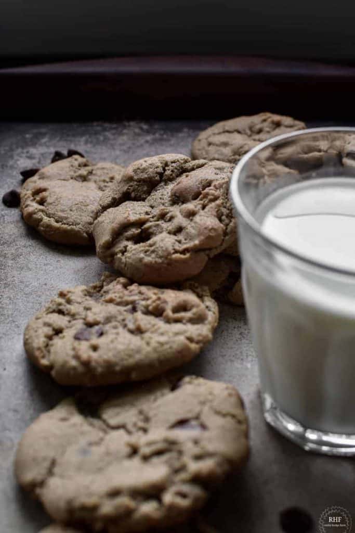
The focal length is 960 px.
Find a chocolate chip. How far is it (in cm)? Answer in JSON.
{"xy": [189, 425], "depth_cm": 31.0}
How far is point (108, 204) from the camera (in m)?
0.398
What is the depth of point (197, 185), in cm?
37.7
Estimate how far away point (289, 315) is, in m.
0.298
